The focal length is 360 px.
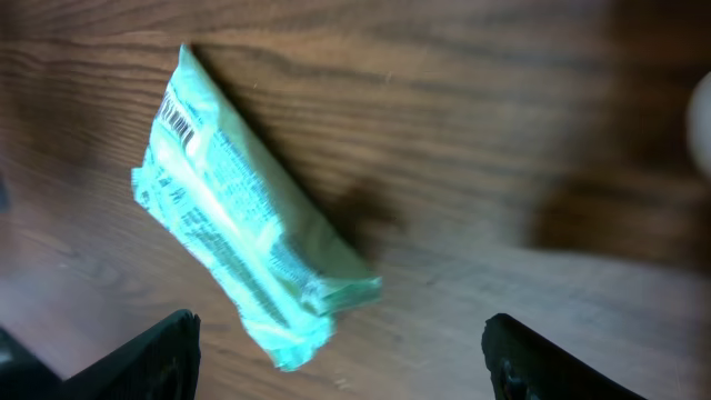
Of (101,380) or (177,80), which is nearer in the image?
(101,380)

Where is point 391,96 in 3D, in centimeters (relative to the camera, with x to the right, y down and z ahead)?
(1.3, -3.4, 11.8)

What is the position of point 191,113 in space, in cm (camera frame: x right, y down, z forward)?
(-6.2, -3.3, 13.9)

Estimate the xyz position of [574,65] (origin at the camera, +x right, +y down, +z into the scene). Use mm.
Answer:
(57, -34, 91)

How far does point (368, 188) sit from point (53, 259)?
365 millimetres

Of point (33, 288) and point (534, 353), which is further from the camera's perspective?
point (33, 288)

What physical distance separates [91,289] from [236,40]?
0.967ft

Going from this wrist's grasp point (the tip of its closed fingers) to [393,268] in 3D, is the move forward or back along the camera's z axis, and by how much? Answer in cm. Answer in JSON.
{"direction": "forward", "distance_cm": 4.6}

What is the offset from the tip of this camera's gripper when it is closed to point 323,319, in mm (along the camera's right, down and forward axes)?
(-10, 9, 35)

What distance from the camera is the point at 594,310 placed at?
10.8 cm

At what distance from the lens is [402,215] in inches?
5.15

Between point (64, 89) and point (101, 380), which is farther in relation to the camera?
point (64, 89)

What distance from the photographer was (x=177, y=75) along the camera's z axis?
14.4 centimetres

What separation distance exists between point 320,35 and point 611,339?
5.30 inches

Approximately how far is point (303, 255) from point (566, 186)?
85 millimetres

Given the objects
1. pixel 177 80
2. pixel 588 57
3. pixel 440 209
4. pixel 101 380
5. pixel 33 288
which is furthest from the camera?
pixel 33 288

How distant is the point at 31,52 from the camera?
0.748 ft

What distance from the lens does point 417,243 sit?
13.2cm

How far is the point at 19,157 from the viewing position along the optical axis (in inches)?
11.67

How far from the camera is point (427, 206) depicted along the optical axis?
12.5 cm

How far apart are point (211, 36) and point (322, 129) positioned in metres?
0.064

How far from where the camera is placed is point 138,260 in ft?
0.824

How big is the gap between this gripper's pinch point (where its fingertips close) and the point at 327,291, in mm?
31

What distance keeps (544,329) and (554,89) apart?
0.077m

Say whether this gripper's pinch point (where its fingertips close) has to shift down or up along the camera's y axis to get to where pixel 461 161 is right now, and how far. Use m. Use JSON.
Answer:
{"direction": "up", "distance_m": 0.046}

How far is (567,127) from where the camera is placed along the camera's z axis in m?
0.096

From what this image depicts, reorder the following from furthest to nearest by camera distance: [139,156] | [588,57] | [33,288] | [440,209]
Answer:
[33,288] > [139,156] > [440,209] > [588,57]
